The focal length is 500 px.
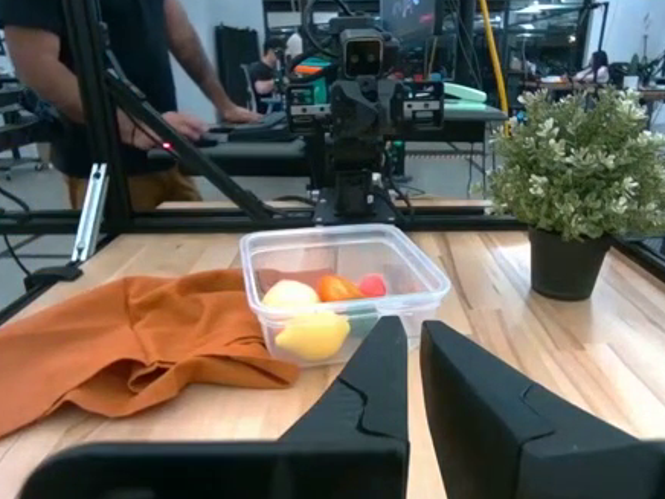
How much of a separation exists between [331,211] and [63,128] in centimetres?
53.2

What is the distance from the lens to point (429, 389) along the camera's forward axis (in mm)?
94

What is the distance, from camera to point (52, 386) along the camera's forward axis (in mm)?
382

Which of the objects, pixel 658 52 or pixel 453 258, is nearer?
pixel 453 258

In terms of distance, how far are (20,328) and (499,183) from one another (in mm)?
463

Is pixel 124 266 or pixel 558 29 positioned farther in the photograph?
pixel 558 29

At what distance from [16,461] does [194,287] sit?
0.22 meters

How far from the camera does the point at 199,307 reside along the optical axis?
488 millimetres

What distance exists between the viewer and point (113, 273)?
0.61 metres

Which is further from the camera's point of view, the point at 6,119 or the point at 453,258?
the point at 6,119

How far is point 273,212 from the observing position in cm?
75.2

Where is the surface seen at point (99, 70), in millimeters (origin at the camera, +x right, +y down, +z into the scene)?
(-307, -237, 673)

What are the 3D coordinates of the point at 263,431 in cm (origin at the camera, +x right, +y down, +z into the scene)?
(-4.8, 12.6, 34.6)

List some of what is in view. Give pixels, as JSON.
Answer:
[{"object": "person", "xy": [142, 35]}]

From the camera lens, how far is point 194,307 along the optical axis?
0.49 metres

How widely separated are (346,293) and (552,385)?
188 mm

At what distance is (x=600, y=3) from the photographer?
4.34 meters

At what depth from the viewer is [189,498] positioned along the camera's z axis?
37mm
